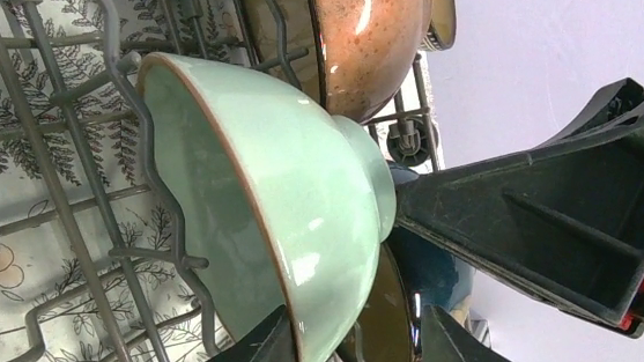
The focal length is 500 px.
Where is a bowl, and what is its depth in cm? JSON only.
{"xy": [271, 169], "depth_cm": 12.3}
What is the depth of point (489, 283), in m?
0.735
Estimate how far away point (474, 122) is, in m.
0.669
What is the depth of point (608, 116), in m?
0.203
